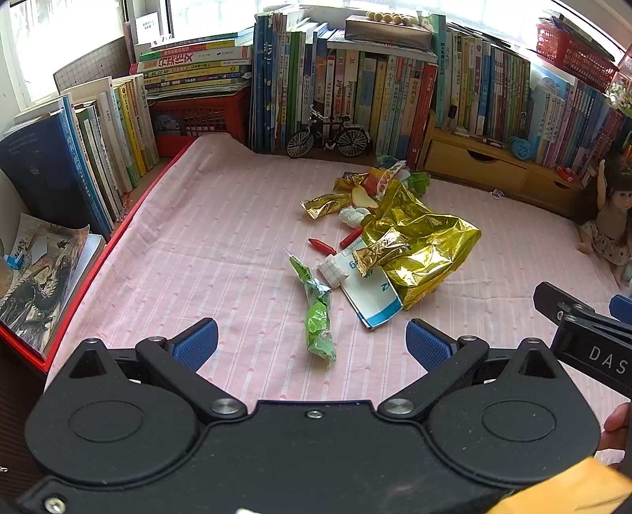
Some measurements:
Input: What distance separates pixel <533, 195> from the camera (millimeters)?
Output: About 544 millimeters.
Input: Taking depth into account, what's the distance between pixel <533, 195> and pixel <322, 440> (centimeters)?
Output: That's roughly 73.0 centimeters.
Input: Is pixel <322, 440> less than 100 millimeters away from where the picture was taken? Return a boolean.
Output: true
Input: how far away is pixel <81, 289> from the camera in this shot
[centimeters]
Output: It's about 31.3 centimeters away.
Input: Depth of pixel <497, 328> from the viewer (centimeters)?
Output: About 35.4 centimeters.
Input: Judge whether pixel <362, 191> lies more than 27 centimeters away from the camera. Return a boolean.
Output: true
